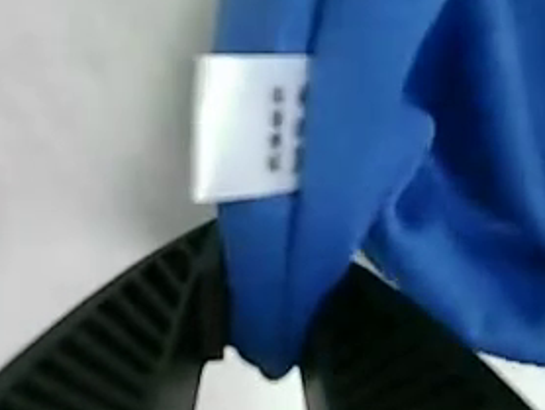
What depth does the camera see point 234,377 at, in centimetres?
roughly 17.3 centimetres

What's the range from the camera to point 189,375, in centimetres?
roughly 11.5 centimetres

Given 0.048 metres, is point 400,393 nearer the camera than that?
no

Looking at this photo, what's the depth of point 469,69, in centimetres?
roughly 13.0 centimetres

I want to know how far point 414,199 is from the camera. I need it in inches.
roughly 5.4 inches

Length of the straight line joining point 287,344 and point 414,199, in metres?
roughly 0.032 metres

